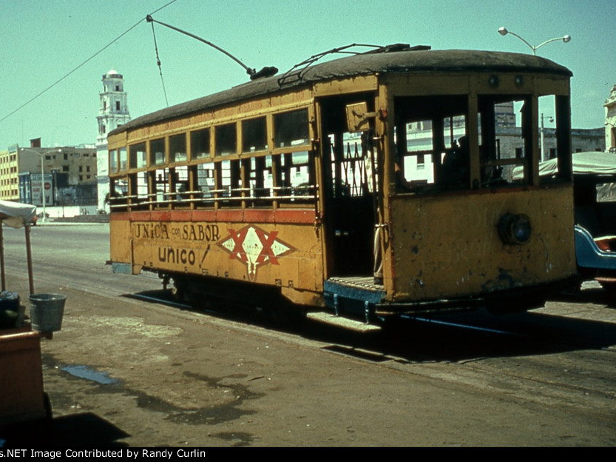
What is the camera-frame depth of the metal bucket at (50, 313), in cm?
587.9
